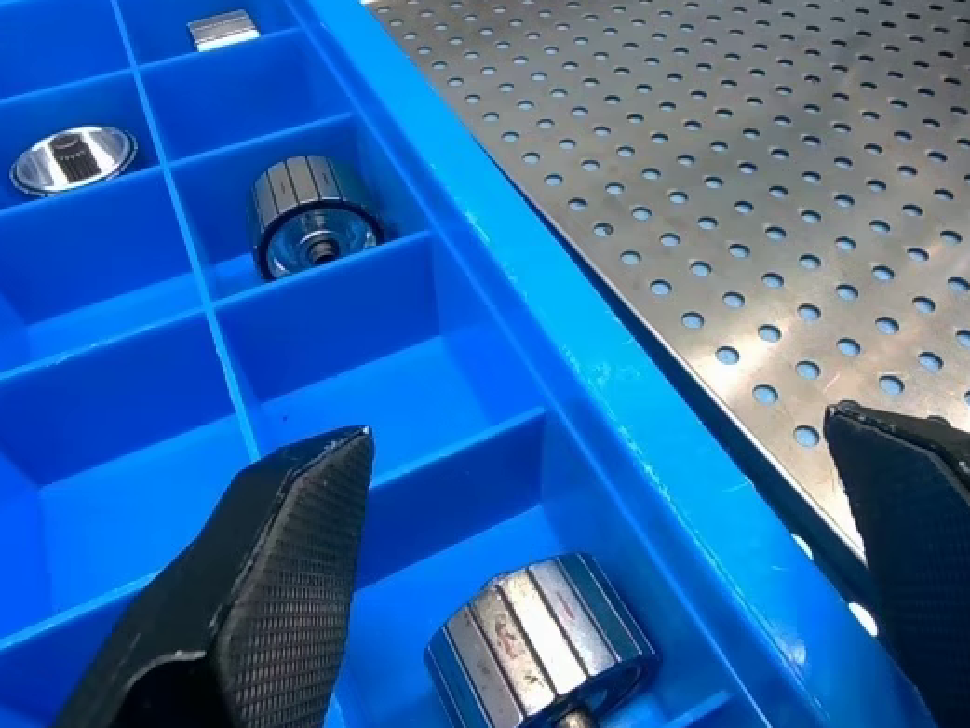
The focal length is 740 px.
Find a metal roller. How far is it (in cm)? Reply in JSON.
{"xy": [548, 650], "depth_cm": 10.8}
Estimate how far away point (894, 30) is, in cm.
32.9
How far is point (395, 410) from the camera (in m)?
0.177
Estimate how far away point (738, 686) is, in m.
0.099
